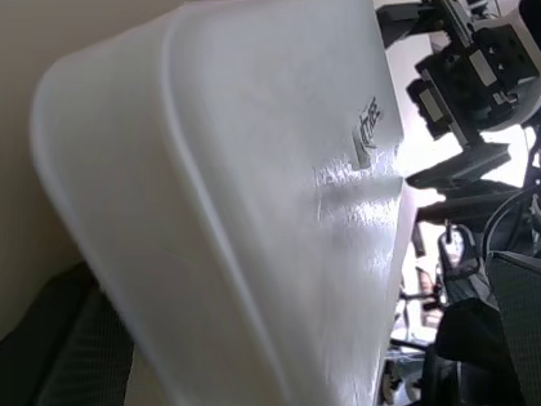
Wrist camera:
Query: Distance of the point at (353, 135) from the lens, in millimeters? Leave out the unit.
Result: 139
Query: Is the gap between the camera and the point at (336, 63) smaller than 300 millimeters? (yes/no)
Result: yes
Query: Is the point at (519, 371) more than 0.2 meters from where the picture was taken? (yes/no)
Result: no
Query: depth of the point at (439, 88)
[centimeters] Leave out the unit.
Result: 28.7
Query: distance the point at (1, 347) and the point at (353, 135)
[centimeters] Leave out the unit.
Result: 10.1
